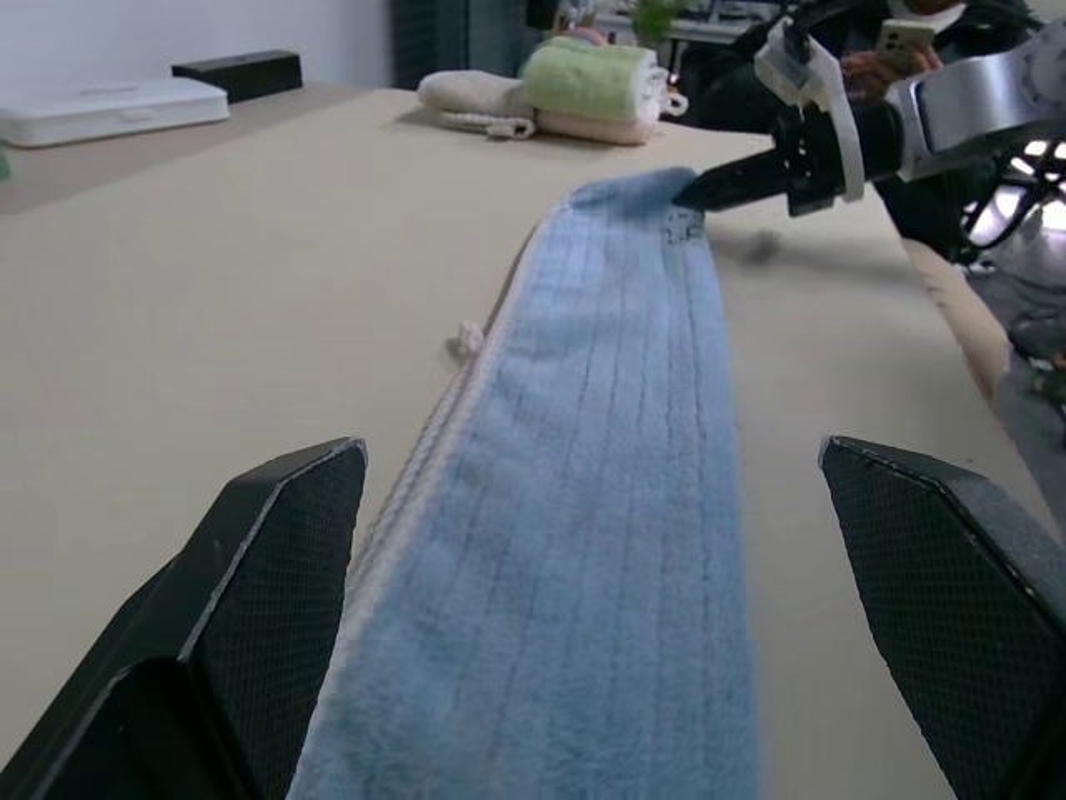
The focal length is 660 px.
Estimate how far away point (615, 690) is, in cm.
16.6
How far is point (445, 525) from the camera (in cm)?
20.6
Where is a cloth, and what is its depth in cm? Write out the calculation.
Position in the image: (572, 75)
Edges: (523, 70), (660, 89)
Size in the image = √((660 - 523)² + (89 - 70)²) = 138 px
Physical size ≈ 14.9 cm
Distance = focal length · physical size / size in the image = 660 · 14.9 / 138 = 71.3 cm
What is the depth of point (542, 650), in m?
0.172
